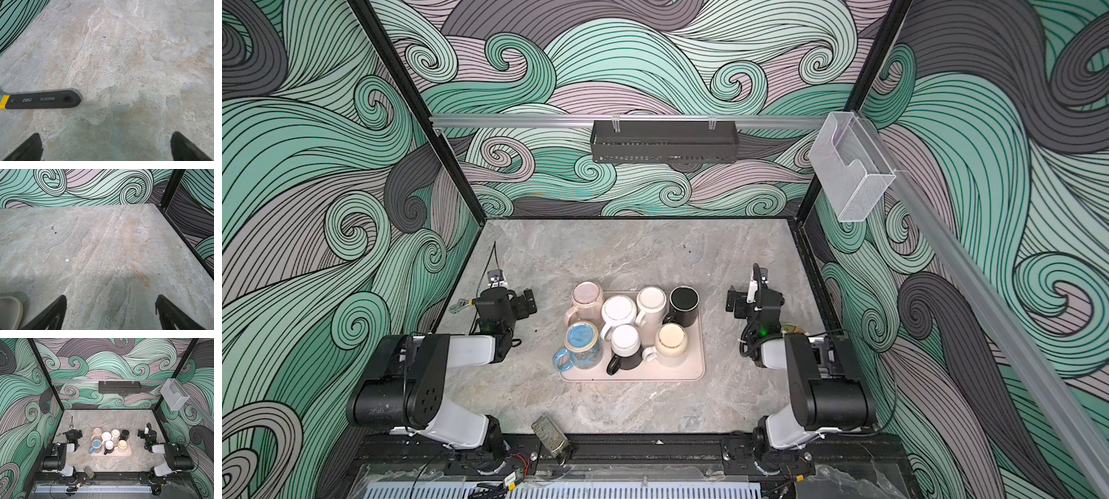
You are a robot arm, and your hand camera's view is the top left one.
Does the adjustable wrench located at column 16, row 102 appear on the left or right relative to the tool tip?
left
How much further along its pointing direction must the tool tip go to reach the level of the adjustable wrench located at column 16, row 102, in centimetres?
7.2
